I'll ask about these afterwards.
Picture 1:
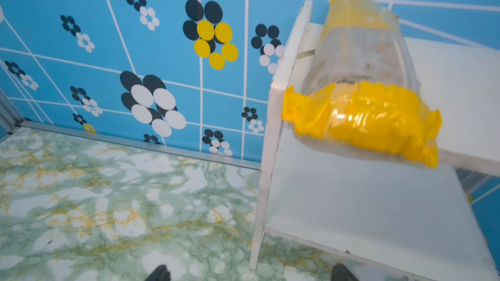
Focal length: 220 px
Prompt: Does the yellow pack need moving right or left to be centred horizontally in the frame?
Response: left

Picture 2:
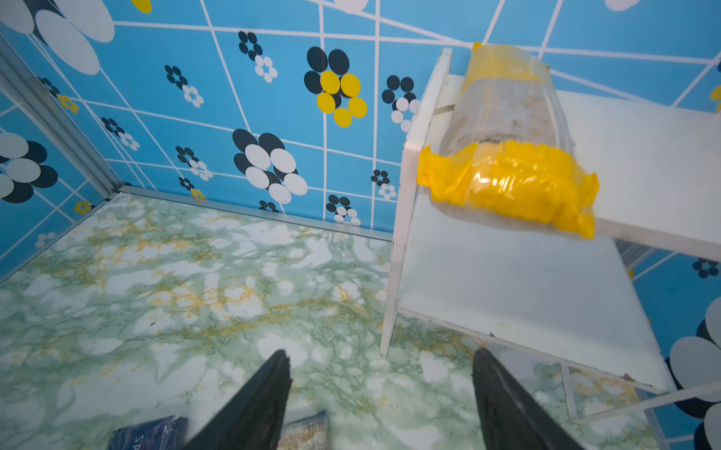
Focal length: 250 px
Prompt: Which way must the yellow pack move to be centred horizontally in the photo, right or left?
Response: left

